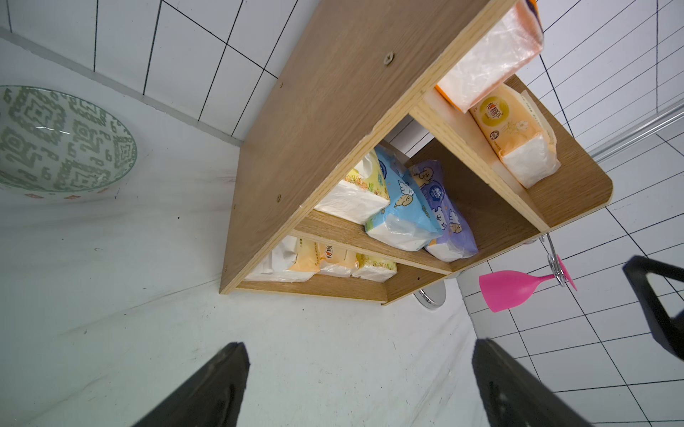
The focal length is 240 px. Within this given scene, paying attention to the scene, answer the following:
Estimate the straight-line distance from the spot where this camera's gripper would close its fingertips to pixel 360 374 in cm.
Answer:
35.5

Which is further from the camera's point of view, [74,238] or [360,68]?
[74,238]

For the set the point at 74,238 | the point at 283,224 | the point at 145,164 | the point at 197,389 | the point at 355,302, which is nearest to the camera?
the point at 197,389

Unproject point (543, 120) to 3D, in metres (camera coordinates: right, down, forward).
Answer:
(0.235, -0.111, 0.298)

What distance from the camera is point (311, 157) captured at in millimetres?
203

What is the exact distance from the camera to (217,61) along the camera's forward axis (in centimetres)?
36.9

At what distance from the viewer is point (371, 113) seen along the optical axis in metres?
0.154

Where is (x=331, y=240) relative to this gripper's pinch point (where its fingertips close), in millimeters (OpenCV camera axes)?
(-23, -25, 157)

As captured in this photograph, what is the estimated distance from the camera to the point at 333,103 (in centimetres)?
20.0

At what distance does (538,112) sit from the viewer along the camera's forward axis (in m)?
0.310

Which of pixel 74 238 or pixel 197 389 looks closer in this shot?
pixel 197 389

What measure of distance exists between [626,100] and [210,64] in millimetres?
863

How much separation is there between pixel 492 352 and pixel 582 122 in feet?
2.482

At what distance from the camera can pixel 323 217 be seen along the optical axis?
0.850ft

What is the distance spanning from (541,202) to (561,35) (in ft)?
0.995

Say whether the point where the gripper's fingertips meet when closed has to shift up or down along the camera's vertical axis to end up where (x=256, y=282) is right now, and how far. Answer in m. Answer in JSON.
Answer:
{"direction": "down", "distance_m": 0.037}

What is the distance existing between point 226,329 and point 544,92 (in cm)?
70.2

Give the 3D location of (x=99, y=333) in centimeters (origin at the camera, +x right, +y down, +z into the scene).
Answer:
(-24.1, 10.6, 22.7)

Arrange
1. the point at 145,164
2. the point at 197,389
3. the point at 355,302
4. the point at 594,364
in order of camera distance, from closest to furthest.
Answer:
the point at 197,389 → the point at 145,164 → the point at 355,302 → the point at 594,364

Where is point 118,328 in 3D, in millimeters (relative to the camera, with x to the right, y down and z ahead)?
(-234, 105, 237)

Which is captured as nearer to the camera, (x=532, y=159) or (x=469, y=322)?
(x=532, y=159)

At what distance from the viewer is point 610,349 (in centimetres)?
56.1

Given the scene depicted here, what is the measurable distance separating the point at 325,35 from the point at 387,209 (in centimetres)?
19.2

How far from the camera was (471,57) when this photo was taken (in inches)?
7.07

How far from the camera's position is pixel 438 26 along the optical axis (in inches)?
5.02

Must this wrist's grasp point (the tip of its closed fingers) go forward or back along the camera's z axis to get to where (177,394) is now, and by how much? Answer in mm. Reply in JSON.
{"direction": "back", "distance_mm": 28}

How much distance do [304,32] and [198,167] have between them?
0.806ft
